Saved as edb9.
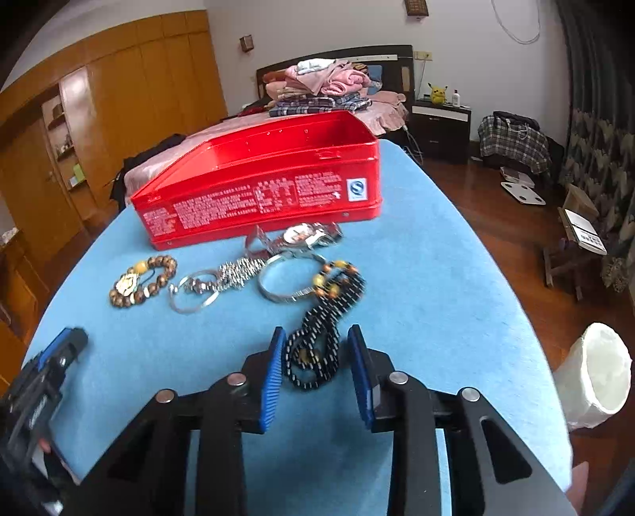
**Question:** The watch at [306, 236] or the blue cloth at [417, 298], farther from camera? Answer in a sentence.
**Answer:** Out of the watch at [306, 236] and the blue cloth at [417, 298], the one further from the camera is the watch.

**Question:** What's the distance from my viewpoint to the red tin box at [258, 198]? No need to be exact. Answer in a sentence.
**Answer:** In this image, the depth of the red tin box at [258, 198] is roughly 19 centimetres.

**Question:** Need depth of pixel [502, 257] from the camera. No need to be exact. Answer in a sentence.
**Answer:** The camera is separated from pixel [502, 257] by 83 centimetres.

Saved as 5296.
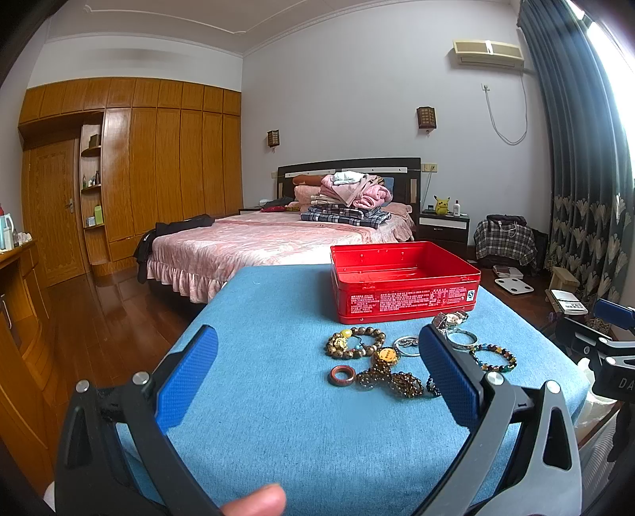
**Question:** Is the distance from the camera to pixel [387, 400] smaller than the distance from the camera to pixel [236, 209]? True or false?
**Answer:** true

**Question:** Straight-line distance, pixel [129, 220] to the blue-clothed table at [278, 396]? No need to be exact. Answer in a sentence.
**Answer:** Pixel [129, 220] and the blue-clothed table at [278, 396] are 318 centimetres apart.

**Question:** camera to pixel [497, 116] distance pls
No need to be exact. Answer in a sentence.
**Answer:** The estimated depth of pixel [497, 116] from the camera is 166 centimetres.

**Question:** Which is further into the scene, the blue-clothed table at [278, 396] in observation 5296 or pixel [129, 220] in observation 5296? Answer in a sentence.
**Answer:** Of the pair the blue-clothed table at [278, 396] in observation 5296 and pixel [129, 220] in observation 5296, the one farther out is pixel [129, 220] in observation 5296.

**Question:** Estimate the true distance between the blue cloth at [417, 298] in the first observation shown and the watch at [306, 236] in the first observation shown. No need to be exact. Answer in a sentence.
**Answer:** The direct distance between the blue cloth at [417, 298] in the first observation shown and the watch at [306, 236] in the first observation shown works out to 9 centimetres.

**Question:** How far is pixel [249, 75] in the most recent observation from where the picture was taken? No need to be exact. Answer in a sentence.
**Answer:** Relative to the camera, pixel [249, 75] in the most recent observation sits at a depth of 317 centimetres.

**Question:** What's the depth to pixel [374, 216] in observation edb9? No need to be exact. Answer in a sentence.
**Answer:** In camera coordinates, pixel [374, 216] in observation edb9 has a depth of 21 centimetres.

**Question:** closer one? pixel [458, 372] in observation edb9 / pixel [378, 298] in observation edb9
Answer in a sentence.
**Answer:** In the depth comparison of pixel [458, 372] in observation edb9 and pixel [378, 298] in observation edb9, the closer one is pixel [458, 372] in observation edb9.

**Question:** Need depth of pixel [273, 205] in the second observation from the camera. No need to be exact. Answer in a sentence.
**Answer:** The picture puts pixel [273, 205] in the second observation at a depth of 284 centimetres.

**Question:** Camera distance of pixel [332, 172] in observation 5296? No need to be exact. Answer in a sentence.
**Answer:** The camera is separated from pixel [332, 172] in observation 5296 by 288 centimetres.

